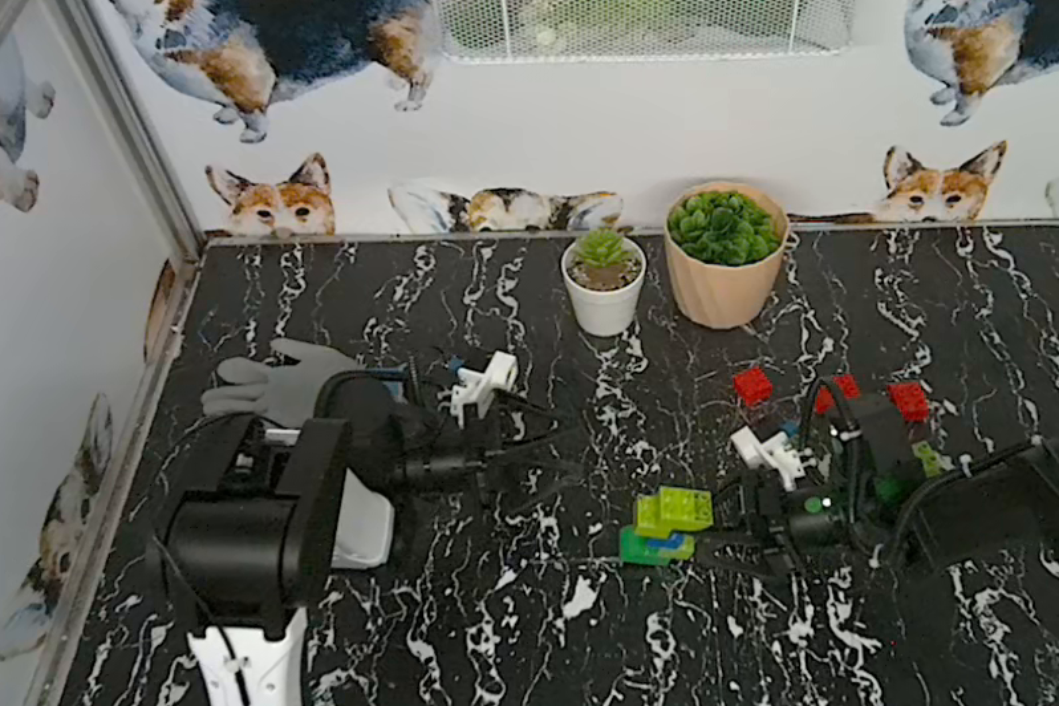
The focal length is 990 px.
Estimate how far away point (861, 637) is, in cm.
90.9
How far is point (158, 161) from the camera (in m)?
1.159
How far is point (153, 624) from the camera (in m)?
0.926
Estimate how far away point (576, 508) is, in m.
1.000
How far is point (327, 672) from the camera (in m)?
0.897
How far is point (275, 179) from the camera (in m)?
1.238
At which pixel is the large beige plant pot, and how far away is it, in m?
(725, 243), 1.071 m
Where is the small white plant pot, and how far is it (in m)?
(605, 274), 1.099 m
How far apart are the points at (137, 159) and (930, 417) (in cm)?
93.6
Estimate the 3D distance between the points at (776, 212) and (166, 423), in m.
0.707
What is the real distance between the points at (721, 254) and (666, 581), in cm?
35.0
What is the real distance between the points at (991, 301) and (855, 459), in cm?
43.5
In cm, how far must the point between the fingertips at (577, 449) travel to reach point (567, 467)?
4.9
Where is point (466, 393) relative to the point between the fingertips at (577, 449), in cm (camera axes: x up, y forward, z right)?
5.0, 1.9, -10.5
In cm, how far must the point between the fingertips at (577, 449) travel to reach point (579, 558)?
12.5
